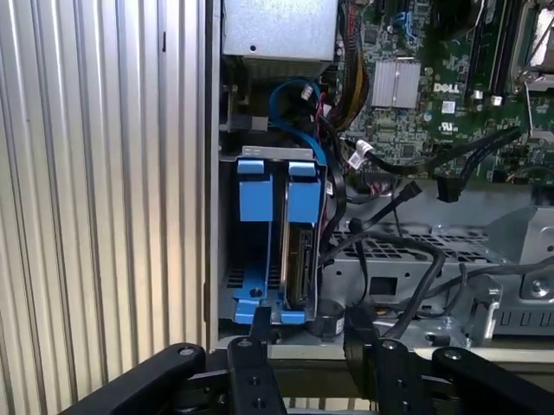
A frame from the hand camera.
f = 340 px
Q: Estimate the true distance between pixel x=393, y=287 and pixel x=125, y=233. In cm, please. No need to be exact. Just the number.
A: 28
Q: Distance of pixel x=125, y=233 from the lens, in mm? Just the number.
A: 377
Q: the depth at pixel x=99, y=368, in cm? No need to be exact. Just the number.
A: 41
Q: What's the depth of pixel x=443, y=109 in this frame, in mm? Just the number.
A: 341
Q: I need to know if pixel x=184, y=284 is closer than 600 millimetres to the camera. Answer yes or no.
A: Yes
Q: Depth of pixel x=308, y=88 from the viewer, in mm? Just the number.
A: 267
